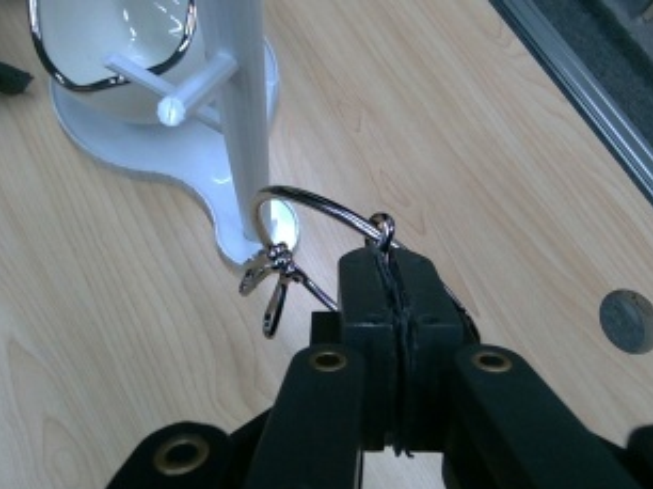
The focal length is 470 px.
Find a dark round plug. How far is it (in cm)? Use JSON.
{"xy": [628, 321], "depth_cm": 35.2}
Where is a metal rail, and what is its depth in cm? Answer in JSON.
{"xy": [634, 159], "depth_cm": 116.8}
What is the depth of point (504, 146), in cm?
38.6
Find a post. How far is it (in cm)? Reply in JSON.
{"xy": [242, 95], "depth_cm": 16.8}
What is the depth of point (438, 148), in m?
0.38
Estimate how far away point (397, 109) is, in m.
0.38
